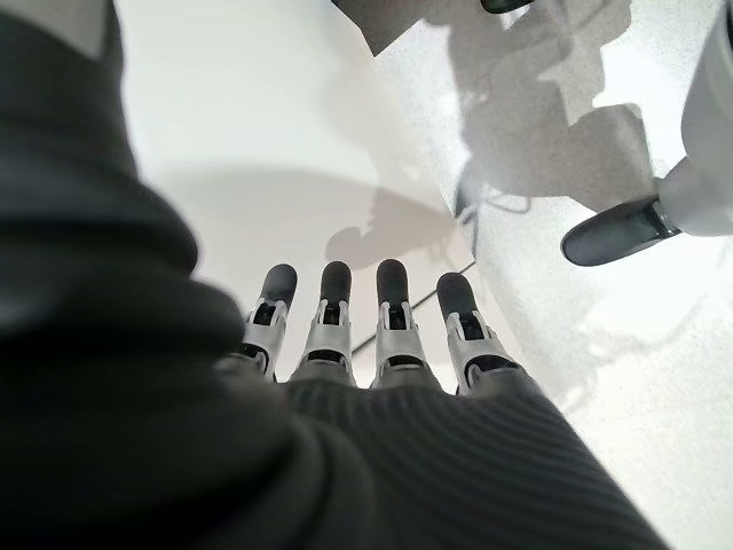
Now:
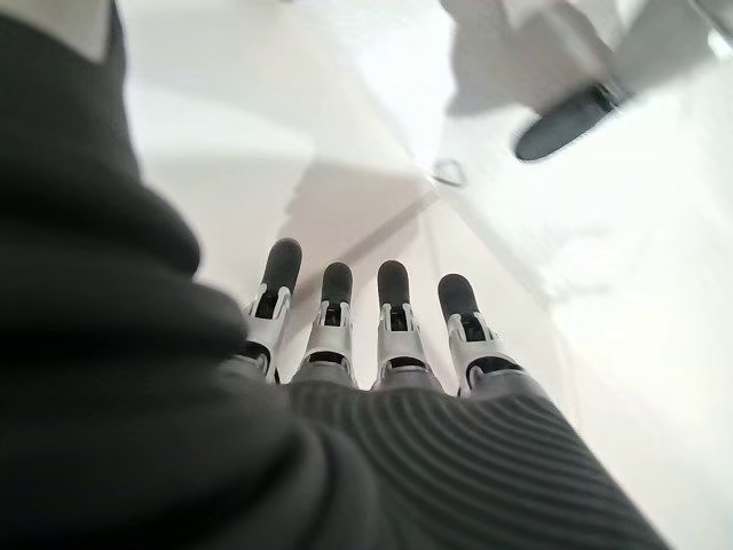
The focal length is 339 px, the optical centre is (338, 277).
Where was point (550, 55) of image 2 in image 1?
[614, 162]
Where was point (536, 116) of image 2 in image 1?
[589, 213]
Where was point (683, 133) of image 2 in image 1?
out of view
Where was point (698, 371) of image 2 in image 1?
out of view
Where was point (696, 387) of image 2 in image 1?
out of view
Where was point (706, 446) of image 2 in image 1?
out of view
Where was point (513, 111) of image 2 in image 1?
[567, 203]
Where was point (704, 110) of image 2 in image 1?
out of view
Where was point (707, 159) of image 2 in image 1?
out of view
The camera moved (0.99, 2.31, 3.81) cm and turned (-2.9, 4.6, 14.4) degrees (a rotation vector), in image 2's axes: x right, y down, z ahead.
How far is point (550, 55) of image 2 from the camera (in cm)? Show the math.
Same point in image 1: (614, 162)
Lens distortion: small
Without the rotation = (614, 162) rotated by (2.9, -4.6, -14.4) degrees = (540, 90)
Shift in y = 90 - 55 = 35 px
Pixels from centre = 90 - 277 = -187 px
Depth = (focal length · move down - pixels from centre · move ahead) / shift = (339 · 2.31 - (-187) · 3.81) / 35 = (783.09 - (-712.47)) / 35 = 1495.56 / 35 = 42.7 cm
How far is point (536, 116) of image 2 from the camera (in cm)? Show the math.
Same point in image 1: (589, 213)
Lens distortion: small
Without the rotation = (589, 213) rotated by (2.9, -4.6, -14.4) degrees = (528, 144)
Shift in y = 144 - 116 = 28 px
Pixels from centre = 144 - 277 = -133 px
Depth = (focal length · move down - pixels from centre · move ahead) / shift = (339 · 2.31 - (-133) · 3.81) / 28 = (783.09 - (-506.73)) / 28 = 1289.82 / 28 = 46.1 cm
